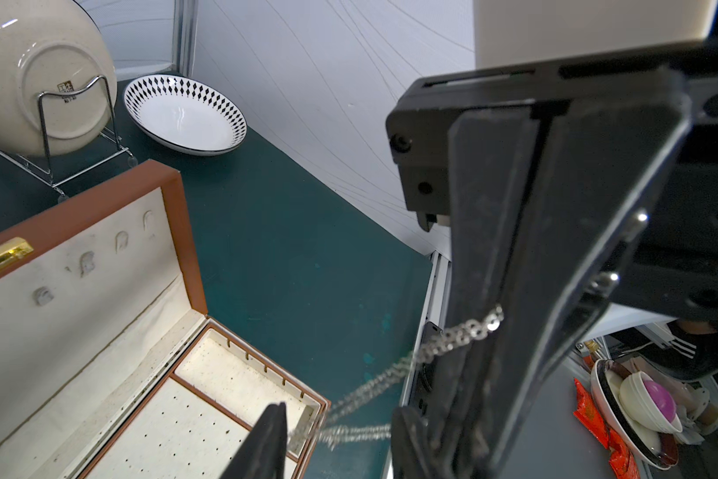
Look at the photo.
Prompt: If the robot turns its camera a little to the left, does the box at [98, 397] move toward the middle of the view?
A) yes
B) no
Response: A

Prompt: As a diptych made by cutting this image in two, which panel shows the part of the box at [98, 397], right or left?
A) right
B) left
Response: B

